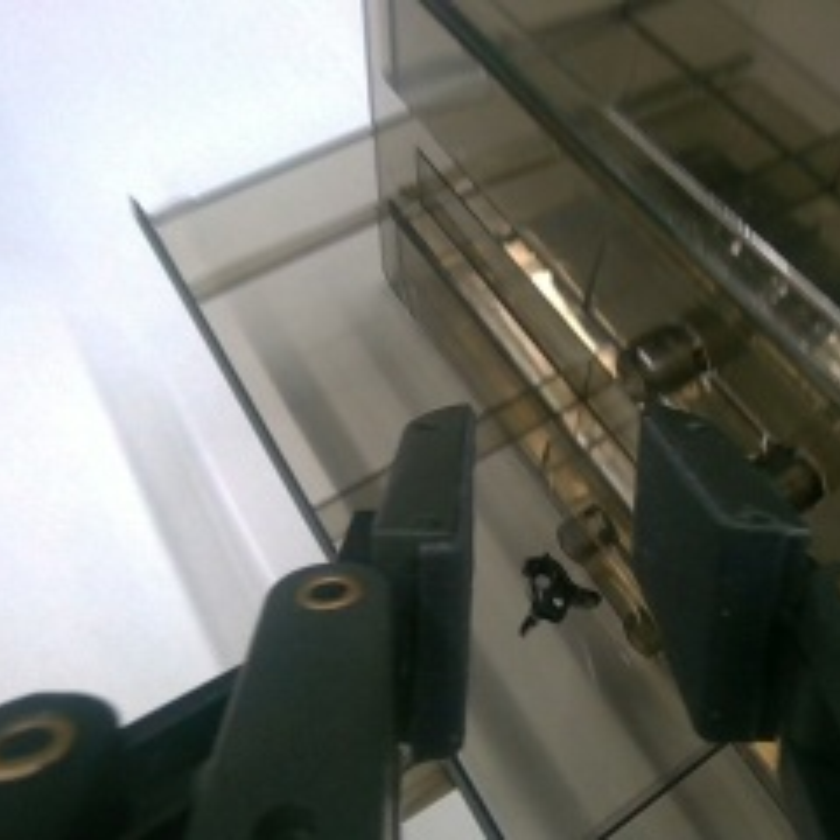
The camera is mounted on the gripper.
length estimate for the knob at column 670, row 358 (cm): 1.4
